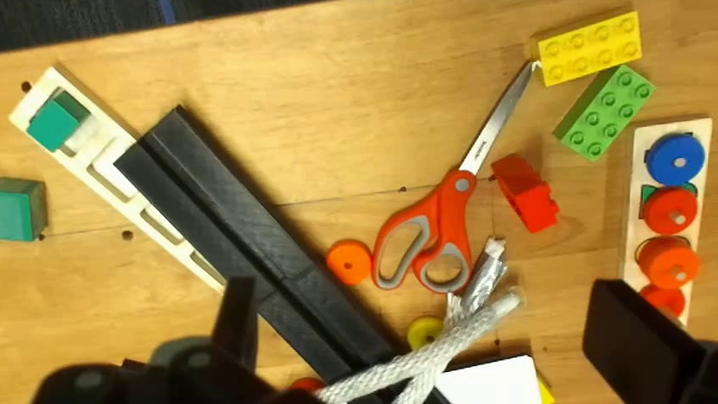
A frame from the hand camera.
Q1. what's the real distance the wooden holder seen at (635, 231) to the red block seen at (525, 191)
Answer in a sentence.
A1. The real-world distance between the wooden holder seen at (635, 231) and the red block seen at (525, 191) is approximately 0.128 m.

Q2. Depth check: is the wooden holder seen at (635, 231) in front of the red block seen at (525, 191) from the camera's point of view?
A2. no

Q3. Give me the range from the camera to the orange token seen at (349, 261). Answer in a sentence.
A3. The distance between the lens and the orange token seen at (349, 261) is 0.492 m.

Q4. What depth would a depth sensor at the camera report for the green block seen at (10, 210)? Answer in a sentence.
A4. The camera is separated from the green block seen at (10, 210) by 0.438 m.

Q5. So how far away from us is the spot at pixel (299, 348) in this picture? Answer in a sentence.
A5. Along the camera's viewing axis, the spot at pixel (299, 348) is 0.498 m out.

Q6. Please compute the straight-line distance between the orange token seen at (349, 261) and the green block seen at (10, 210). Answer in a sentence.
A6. The actual distance between the orange token seen at (349, 261) and the green block seen at (10, 210) is close to 0.258 m.

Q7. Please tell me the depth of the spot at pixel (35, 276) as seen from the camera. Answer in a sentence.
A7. The spot at pixel (35, 276) is at a depth of 0.493 m.

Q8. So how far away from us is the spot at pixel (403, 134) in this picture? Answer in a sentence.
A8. The distance from the camera to the spot at pixel (403, 134) is 0.462 m.

